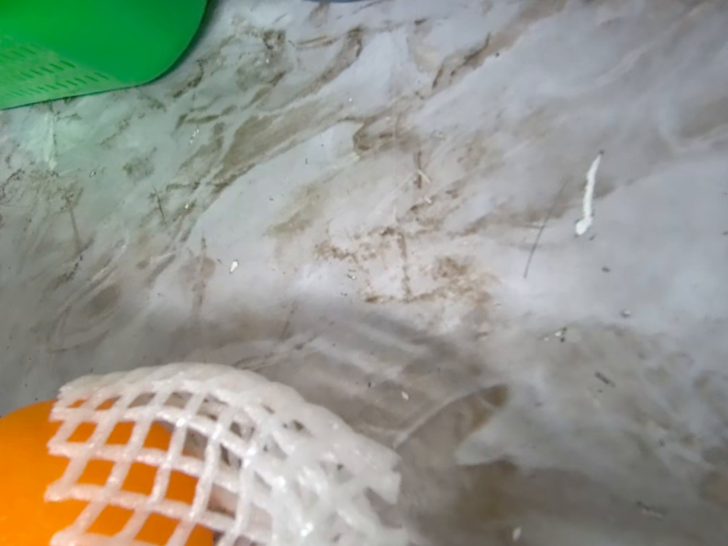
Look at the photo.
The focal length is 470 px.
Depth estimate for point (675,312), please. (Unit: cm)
10.5 cm.
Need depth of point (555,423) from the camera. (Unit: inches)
4.3 in.
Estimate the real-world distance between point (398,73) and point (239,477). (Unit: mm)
119 mm.
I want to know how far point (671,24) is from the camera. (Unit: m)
0.121 m.
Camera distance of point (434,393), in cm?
12.3 cm.
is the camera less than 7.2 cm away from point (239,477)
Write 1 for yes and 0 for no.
0
